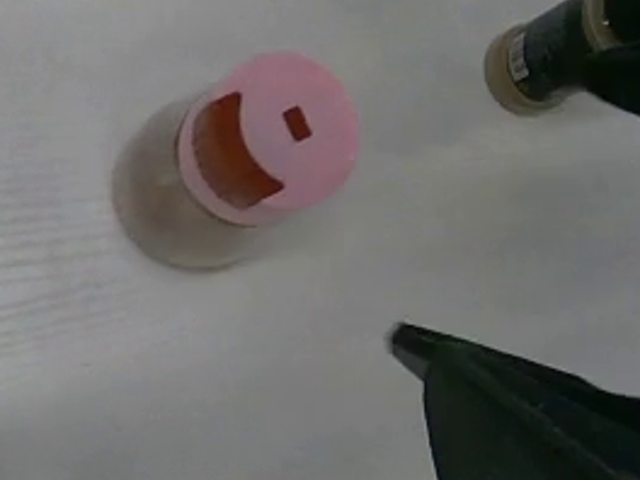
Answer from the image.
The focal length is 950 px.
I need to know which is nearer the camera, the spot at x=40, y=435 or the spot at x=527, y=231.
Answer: spot at x=40, y=435
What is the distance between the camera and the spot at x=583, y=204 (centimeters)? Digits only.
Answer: 43.4
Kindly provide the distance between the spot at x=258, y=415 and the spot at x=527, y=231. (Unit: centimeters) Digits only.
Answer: 14.4
